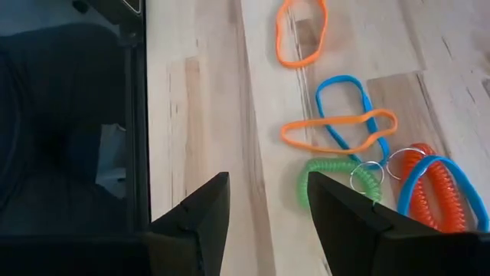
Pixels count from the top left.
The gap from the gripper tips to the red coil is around 12.8 centimeters.
